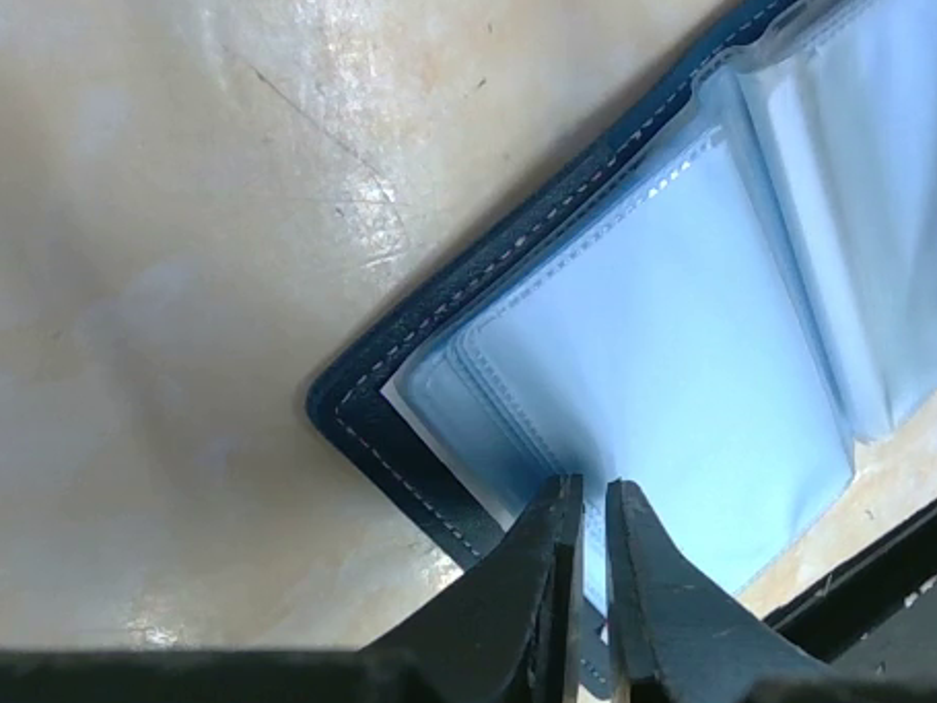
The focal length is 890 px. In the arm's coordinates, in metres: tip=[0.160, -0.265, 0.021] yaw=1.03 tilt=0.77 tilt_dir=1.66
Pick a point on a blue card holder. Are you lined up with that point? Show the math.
Blue card holder: at (721, 304)
Spot straight below the gripper: (587, 503)
Offset right in the picture ≈ 0.026 m
Offset up in the picture ≈ 0.031 m
Picture right, in the arm's axes = (cos(yaw), sin(yaw)) = (cos(1.03), sin(1.03)) = (0.515, 0.857)
Picture up, in the arm's axes = (-sin(yaw), cos(yaw)) = (-0.857, 0.515)
Move = offset right × picture right + offset up × picture up = 0.026 × (0.515, 0.857) + 0.031 × (-0.857, 0.515) = (-0.013, 0.038) m
Target = tip + move = (0.160, -0.265) + (-0.013, 0.038) = (0.147, -0.227) m
Distance to move = √((-0.013)² + 0.038²) = 0.040 m
Lined up (within 0.02 m)? 0.040 ≥ 0.02, so no
